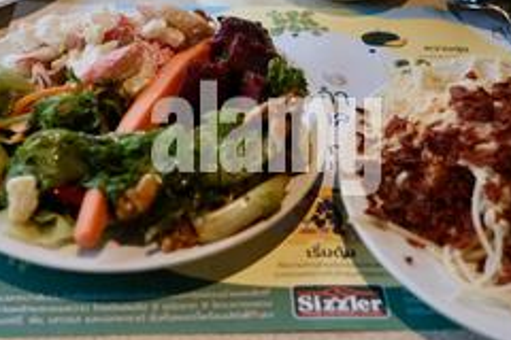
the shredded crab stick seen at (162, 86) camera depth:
0.56 metres.
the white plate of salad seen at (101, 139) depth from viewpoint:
0.53 metres.
